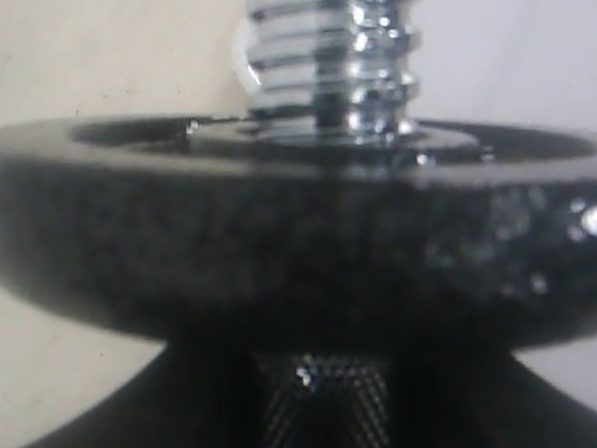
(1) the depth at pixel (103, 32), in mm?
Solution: 353
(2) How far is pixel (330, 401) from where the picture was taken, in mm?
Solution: 89
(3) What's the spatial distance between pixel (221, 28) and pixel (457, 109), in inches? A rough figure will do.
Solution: 5
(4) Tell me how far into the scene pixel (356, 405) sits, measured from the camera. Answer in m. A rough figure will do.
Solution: 0.09
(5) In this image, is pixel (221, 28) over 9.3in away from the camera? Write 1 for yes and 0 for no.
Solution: 1
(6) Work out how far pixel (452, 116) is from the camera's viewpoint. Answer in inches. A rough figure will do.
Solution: 11
